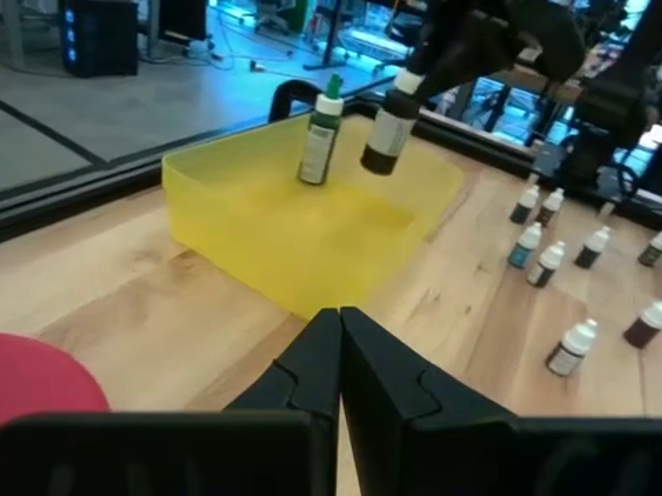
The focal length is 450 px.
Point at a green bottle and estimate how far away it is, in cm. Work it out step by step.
Position in the image: (323, 128)
Edge pixels: (309, 184), (336, 76)
Size in pixels = sqrt((336 - 309)^2 + (184 - 76)^2) = 111 px
Physical size: about 11.8 cm
Depth = focal length * physical size / size in pixels = 450 * 11.8 / 111 = 47.8 cm
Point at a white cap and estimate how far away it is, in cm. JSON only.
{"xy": [658, 314], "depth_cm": 37.0}
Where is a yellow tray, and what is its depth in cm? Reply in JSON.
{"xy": [284, 256], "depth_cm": 31.2}
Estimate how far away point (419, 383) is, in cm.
6.7
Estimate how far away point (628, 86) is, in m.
0.564
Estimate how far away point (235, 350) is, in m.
0.291
